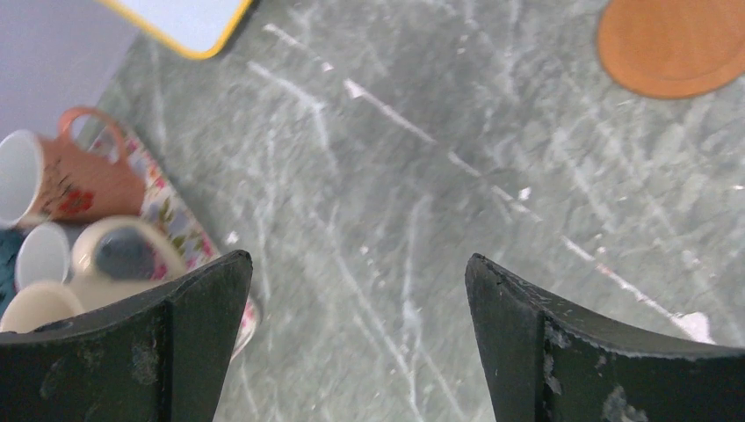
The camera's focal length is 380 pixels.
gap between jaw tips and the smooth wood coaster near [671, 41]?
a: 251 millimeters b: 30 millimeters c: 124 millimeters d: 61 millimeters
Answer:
a
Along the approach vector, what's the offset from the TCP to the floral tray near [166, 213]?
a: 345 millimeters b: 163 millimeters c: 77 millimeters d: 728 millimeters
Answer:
b
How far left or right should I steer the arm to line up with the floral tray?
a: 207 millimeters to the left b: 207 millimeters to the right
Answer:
a
